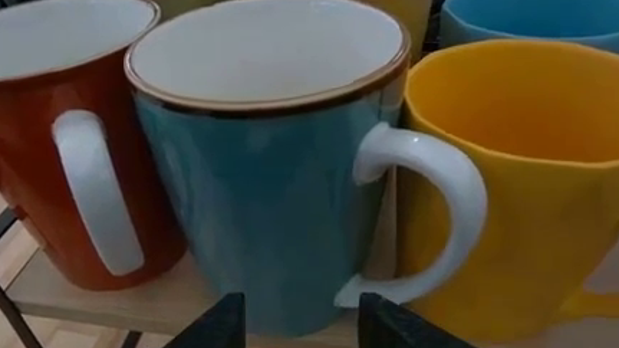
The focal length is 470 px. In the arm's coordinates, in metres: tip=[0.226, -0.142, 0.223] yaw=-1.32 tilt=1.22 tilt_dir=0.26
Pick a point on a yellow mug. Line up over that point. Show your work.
Yellow mug: pixel (534, 176)
Spot straight below the gripper: below the picture
Gap right in the picture ≈ 0.064 m
Gap up in the picture ≈ 0.035 m
Picture right, in the arm's axes = (cos(yaw), sin(yaw)) = (cos(-1.32), sin(-1.32)) = (0.248, -0.969)
Picture up, in the arm's axes = (-sin(yaw), cos(yaw)) = (0.969, 0.248)
Move = gap right * picture right + gap up * picture up = 0.064 * (0.248, -0.969) + 0.035 * (0.969, 0.248) = (0.050, -0.053) m
Target = tip + move = (0.226, -0.142) + (0.050, -0.053) = (0.276, -0.195) m
Distance to move = sqrt(0.050^2 + (-0.053)^2) = 0.073 m
Already lined up (within 0.02 m)? 0.073 >= 0.02, so no
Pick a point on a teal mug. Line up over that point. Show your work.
Teal mug: pixel (262, 161)
Spot straight below the gripper: below the picture
Gap right in the picture ≈ -0.010 m
Gap up in the picture ≈ 0.044 m
Picture right, in the arm's axes = (cos(yaw), sin(yaw)) = (cos(-1.32), sin(-1.32)) = (0.248, -0.969)
Picture up, in the arm's axes = (-sin(yaw), cos(yaw)) = (0.969, 0.248)
Move = gap right * picture right + gap up * picture up = -0.010 * (0.248, -0.969) + 0.044 * (0.969, 0.248) = (0.040, 0.021) m
Target = tip + move = (0.226, -0.142) + (0.040, 0.021) = (0.266, -0.121) m
Distance to move = sqrt(0.040^2 + 0.021^2) = 0.045 m
Already lined up (within 0.02 m)? 0.045 >= 0.02, so no
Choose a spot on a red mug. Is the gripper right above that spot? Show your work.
Red mug: pixel (53, 133)
Spot straight below the gripper: below the picture
Gap right in the picture ≈ -0.081 m
Gap up in the picture ≈ 0.070 m
Picture right, in the arm's axes = (cos(yaw), sin(yaw)) = (cos(-1.32), sin(-1.32)) = (0.248, -0.969)
Picture up, in the arm's axes = (-sin(yaw), cos(yaw)) = (0.969, 0.248)
Move = gap right * picture right + gap up * picture up = -0.081 * (0.248, -0.969) + 0.070 * (0.969, 0.248) = (0.048, 0.096) m
Target = tip + move = (0.226, -0.142) + (0.048, 0.096) = (0.274, -0.046) m
Distance to move = sqrt(0.048^2 + 0.096^2) = 0.107 m
Lined up (within 0.02 m)? 0.107 >= 0.02, so no
